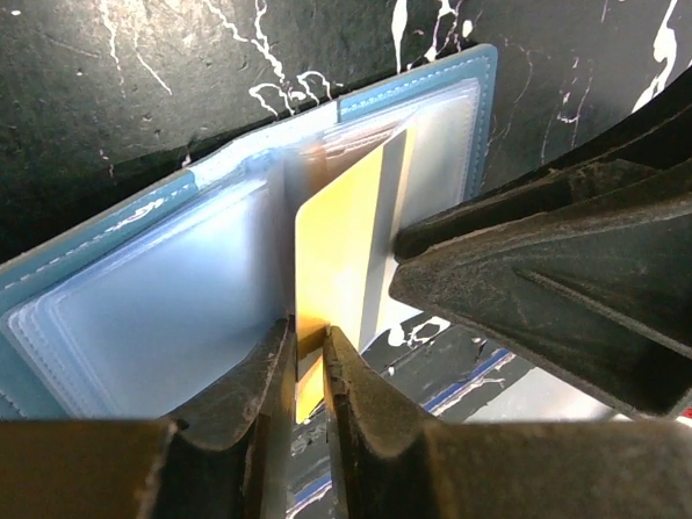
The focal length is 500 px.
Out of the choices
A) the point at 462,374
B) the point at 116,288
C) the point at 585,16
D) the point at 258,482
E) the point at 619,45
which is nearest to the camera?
the point at 258,482

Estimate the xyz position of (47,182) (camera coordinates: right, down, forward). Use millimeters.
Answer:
(-61, -16, 98)

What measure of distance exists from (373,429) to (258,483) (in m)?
0.021

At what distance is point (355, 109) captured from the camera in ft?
0.446

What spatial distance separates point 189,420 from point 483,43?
0.447 ft

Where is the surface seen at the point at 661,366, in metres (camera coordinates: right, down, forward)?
(0.084, 0.028, 0.137)

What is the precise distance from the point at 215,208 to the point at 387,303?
0.087 meters

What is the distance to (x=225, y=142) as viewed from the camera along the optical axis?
11.9 cm

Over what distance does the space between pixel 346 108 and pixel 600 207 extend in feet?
0.221

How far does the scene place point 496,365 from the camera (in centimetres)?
32.3

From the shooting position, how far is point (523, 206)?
0.152m

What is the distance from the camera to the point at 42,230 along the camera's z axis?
0.103 meters

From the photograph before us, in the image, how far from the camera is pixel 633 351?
141 mm

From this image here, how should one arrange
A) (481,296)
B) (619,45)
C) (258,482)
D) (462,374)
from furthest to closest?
(462,374), (619,45), (481,296), (258,482)

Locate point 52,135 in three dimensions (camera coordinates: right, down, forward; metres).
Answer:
(-0.057, -0.024, 0.095)

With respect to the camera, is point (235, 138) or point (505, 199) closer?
point (235, 138)

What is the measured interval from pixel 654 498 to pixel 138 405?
5.33 inches

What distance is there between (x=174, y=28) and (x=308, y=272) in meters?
0.065

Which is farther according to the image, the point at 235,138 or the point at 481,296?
the point at 481,296

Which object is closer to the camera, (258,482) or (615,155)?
(258,482)

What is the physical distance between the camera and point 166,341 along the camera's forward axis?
0.436 ft

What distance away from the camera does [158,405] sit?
0.143 meters

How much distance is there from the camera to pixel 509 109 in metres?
0.182
